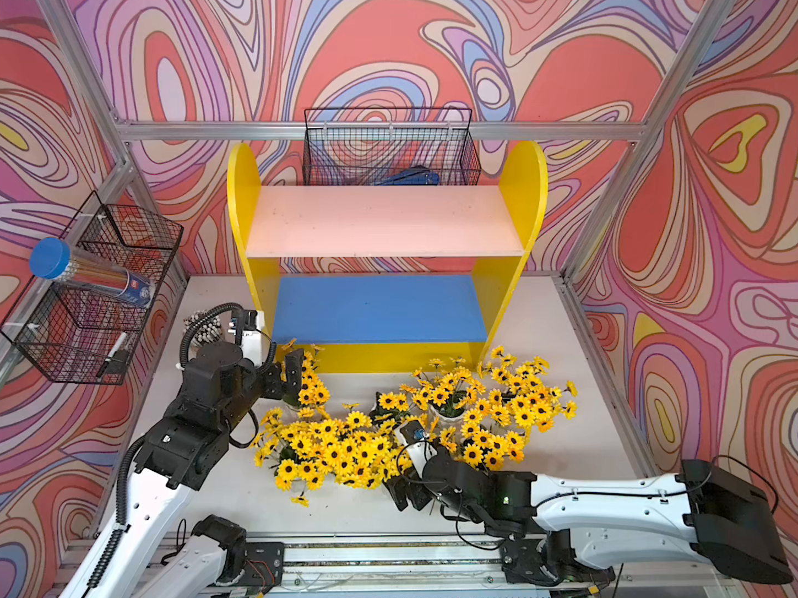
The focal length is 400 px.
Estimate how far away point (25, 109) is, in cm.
67.8
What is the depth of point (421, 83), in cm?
87.0
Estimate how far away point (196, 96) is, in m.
0.869
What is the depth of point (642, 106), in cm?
88.7
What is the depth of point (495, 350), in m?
0.896
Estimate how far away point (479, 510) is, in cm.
58.8
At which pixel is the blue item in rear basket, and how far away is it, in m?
(422, 175), 0.878 m
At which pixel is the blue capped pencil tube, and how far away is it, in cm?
(50, 258), 64.0 cm
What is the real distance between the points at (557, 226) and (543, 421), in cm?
61.4
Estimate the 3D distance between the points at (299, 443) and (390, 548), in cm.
27.4
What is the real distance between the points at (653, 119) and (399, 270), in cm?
70.6
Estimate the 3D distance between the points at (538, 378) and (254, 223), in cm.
65.8
